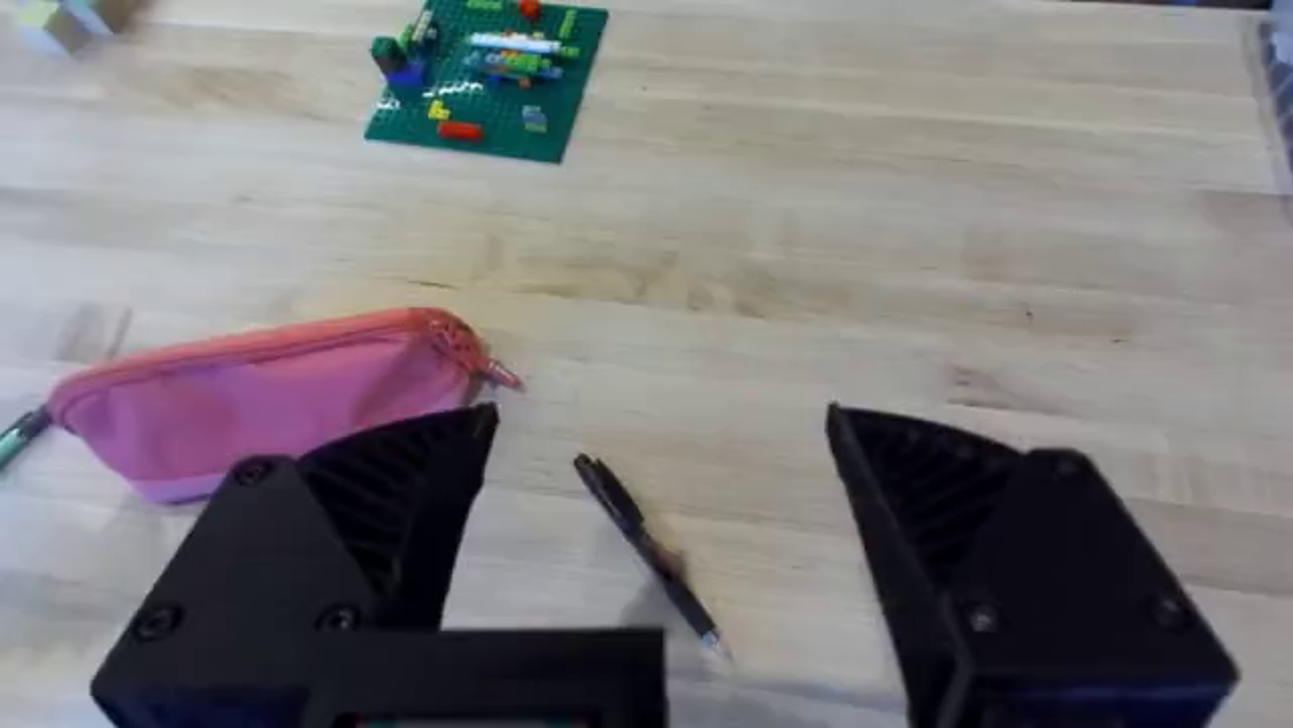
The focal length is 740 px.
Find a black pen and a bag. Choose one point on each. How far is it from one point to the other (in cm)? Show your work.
Black pen: at (647, 547), depth: about 42.7 cm
Bag: at (265, 395), depth: about 41.1 cm
Gap in the image plane: about 23.0 cm
Depth gap = 42.7 - 41.1 = 1.6 cm
Total distance = sqrt(gap in the image plane^2 + depth gap^2) = sqrt(23.0^2 + 1.6^2) = 23.1 cm
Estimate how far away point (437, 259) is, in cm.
52.7
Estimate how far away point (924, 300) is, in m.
0.49
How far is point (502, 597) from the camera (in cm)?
42.8
